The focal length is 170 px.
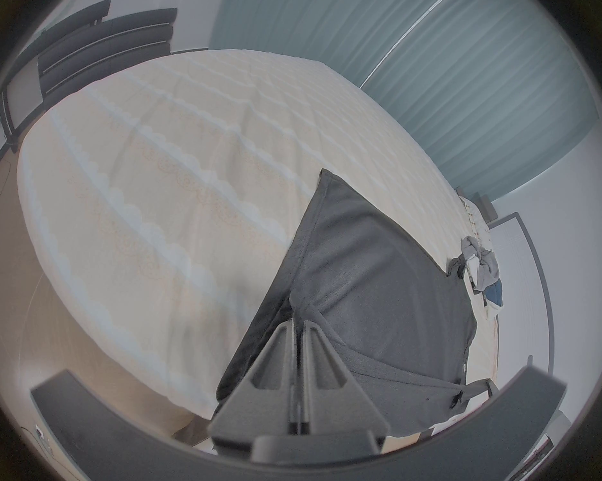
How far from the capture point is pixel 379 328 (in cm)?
16.3

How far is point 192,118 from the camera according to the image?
0.524ft

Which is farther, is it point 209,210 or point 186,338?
point 209,210

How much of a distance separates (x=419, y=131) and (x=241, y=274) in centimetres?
173.6

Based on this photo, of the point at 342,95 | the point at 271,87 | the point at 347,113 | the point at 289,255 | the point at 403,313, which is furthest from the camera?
the point at 342,95

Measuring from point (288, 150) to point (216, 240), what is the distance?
15.9cm

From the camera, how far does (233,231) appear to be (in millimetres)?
140

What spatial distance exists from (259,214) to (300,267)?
0.213 ft

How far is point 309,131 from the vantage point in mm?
259

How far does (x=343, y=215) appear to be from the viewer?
20.3cm

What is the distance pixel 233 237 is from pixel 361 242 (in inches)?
5.76

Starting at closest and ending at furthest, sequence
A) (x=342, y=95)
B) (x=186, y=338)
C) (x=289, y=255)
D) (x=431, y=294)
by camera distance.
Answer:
(x=186, y=338) < (x=289, y=255) < (x=431, y=294) < (x=342, y=95)

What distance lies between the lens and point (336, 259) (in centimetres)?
17.4

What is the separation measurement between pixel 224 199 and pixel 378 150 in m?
0.415

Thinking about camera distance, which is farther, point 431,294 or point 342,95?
point 342,95

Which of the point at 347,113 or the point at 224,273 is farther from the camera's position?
the point at 347,113

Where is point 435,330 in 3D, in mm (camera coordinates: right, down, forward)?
(230, 153, 215)

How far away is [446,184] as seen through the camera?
872mm

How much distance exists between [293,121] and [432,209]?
47.4cm

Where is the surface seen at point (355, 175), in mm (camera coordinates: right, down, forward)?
(94, -112, 269)

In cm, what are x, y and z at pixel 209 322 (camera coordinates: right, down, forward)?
(-6.8, 6.1, 10.6)

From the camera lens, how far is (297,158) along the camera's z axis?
21.6 centimetres

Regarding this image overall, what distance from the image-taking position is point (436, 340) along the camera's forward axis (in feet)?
0.685
